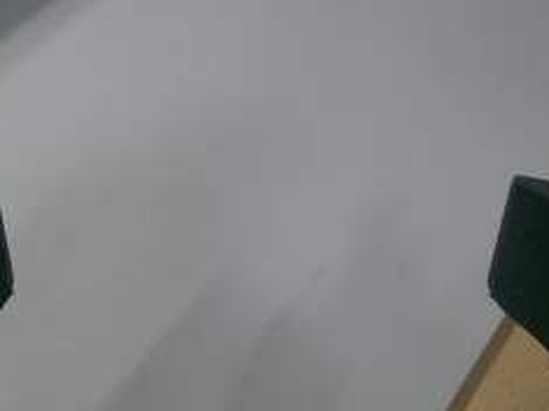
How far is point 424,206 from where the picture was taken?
6.3 inches.
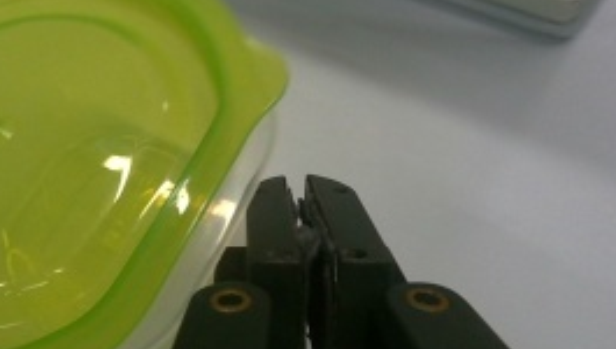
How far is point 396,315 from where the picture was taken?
2.7 inches.
